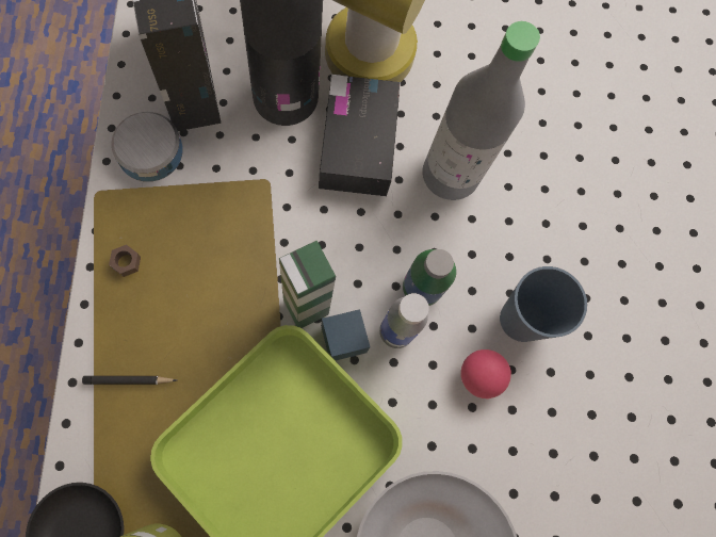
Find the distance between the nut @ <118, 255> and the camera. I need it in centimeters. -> ~82.9 centimetres
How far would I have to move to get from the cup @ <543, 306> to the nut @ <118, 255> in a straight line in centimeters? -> ~52.2 centimetres
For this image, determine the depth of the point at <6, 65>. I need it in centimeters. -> ~159.0 centimetres
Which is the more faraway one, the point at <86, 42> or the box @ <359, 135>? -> the point at <86, 42>
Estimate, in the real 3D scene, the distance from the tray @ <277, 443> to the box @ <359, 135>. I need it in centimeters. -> ~38.4 centimetres
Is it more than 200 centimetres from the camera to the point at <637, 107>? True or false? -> false
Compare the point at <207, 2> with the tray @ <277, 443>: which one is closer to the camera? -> the tray @ <277, 443>
